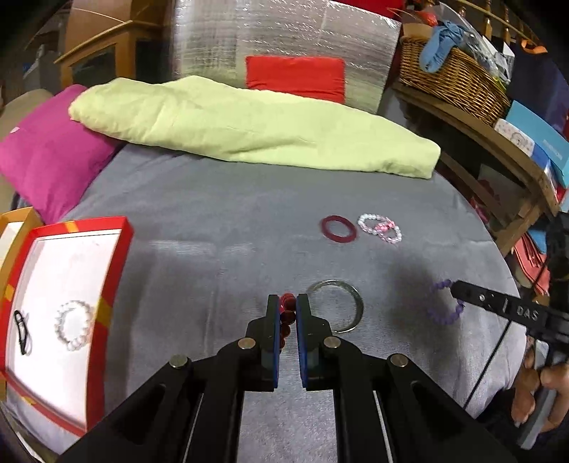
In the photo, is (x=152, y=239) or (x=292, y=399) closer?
(x=292, y=399)

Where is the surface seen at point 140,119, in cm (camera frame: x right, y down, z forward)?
(-27.4, -23.8, 29.9)

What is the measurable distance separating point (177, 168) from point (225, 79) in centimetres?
68.2

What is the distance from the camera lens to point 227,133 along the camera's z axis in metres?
0.355

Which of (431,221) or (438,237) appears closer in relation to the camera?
(438,237)

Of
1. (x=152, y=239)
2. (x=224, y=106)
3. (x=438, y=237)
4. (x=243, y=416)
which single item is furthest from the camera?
(x=224, y=106)

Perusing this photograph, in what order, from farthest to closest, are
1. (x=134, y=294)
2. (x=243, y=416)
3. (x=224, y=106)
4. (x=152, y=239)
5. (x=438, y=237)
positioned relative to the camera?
(x=224, y=106) > (x=438, y=237) > (x=152, y=239) > (x=134, y=294) > (x=243, y=416)

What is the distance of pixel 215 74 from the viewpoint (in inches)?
27.73

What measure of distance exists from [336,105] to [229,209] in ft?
1.337

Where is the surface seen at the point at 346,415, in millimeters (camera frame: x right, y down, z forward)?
(18, 48, 46)

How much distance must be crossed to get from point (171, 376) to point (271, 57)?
993mm

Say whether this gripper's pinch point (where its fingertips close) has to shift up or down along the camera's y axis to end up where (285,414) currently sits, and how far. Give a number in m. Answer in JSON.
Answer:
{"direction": "down", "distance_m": 0.112}

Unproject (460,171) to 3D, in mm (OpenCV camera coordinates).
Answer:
(735, -305, 651)

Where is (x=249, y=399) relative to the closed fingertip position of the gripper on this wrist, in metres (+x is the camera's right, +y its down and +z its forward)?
(-0.030, 0.099, 0.023)

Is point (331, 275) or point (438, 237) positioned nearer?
point (331, 275)

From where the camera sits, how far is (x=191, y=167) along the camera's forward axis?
37.2 cm

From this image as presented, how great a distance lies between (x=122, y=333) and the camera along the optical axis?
16.6cm

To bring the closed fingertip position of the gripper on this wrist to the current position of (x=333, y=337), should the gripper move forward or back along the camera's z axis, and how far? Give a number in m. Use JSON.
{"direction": "back", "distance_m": 0.049}

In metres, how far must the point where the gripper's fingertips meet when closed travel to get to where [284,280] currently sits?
0.108

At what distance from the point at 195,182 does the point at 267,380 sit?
1.143ft

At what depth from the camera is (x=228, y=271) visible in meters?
0.239

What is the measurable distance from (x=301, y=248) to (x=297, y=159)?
222 millimetres

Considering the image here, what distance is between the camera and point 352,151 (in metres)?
0.426

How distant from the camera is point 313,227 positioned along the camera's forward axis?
30.0cm

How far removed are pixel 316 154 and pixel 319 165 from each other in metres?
0.025

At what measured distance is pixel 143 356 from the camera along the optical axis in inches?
6.20

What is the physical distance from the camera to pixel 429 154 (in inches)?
16.91
